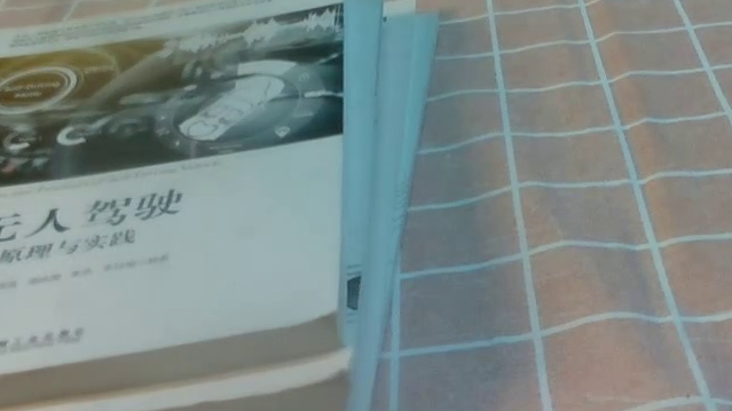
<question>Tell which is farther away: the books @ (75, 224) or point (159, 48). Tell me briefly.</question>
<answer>Point (159, 48), it's more distant.</answer>
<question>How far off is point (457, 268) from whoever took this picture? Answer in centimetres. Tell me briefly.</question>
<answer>Somewhere near 36.5 centimeters.</answer>
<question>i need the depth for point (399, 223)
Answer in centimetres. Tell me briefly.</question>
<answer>Point (399, 223) sits about 38.4 centimeters away.</answer>
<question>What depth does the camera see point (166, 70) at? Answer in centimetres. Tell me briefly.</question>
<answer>Its depth is about 42.5 centimeters.</answer>
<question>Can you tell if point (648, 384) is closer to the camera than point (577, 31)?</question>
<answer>Yes.</answer>
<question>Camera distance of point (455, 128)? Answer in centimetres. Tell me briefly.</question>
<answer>Estimated at 43.9 centimeters.</answer>
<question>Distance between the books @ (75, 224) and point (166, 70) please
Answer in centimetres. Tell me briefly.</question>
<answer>I get 9.3 centimeters.</answer>
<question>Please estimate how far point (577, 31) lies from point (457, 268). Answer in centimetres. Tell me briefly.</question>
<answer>It comes to 17.5 centimeters.</answer>
